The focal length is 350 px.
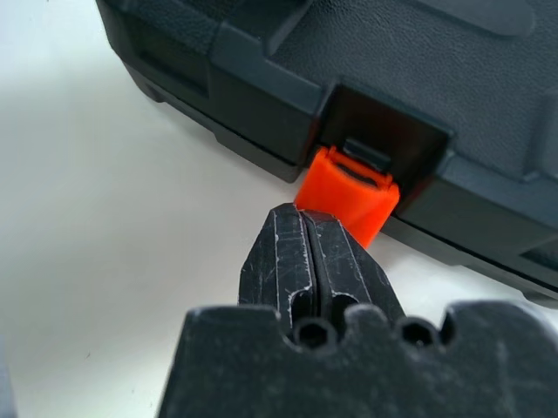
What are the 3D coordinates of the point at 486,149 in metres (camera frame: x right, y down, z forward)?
(0.054, -0.015, 0.088)

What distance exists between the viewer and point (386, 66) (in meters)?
0.095

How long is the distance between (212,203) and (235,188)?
12 millimetres

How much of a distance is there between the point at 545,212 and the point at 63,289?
0.526ft

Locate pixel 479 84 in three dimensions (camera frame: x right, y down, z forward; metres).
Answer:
(0.057, -0.034, 0.096)

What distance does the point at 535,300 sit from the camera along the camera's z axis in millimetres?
123

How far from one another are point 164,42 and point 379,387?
10.3 cm

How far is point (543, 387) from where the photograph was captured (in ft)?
0.156

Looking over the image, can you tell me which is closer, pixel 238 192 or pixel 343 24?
pixel 343 24

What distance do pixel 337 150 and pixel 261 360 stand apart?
66mm

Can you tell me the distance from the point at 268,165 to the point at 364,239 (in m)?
0.047

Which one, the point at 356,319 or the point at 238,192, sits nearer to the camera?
the point at 356,319

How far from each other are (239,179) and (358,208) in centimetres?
6.7

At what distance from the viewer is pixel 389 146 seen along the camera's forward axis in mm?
93

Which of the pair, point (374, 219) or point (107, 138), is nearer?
point (374, 219)

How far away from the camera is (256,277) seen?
0.069 meters

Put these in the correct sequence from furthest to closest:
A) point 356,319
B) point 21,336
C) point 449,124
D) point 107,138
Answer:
1. point 107,138
2. point 21,336
3. point 449,124
4. point 356,319

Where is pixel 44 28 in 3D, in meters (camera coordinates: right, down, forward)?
(-0.118, -0.092, 0.174)

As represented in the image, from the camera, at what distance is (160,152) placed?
15.5 centimetres

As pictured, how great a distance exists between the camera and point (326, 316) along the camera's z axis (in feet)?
0.207

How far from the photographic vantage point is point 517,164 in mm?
87

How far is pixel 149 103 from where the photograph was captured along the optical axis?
16.3 cm

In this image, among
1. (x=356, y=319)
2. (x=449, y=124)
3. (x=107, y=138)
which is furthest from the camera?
(x=107, y=138)
